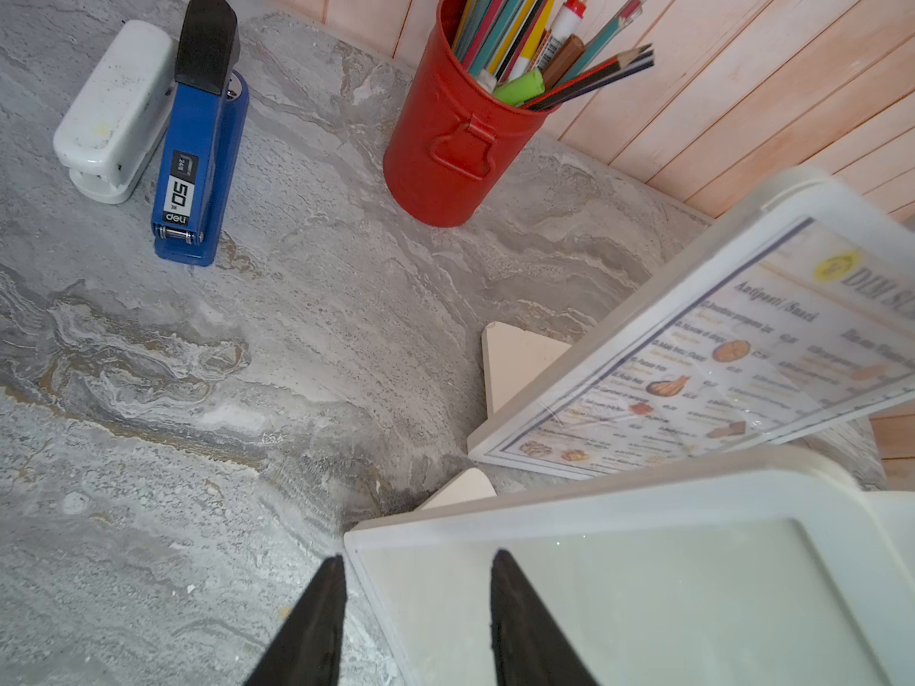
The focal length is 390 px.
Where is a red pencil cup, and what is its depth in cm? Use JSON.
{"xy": [459, 134], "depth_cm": 24.1}
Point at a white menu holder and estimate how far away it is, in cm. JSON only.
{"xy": [730, 567], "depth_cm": 8.9}
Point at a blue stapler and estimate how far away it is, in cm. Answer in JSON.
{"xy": [211, 89], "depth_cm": 22.5}
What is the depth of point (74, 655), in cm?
17.8
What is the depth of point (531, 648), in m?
0.065
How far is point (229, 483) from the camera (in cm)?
21.9
